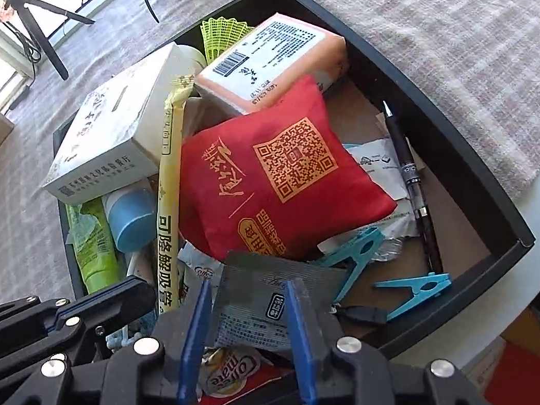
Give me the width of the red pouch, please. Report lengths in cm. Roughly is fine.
11 centimeters
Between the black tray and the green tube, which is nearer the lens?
The black tray
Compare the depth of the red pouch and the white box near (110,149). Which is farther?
The white box
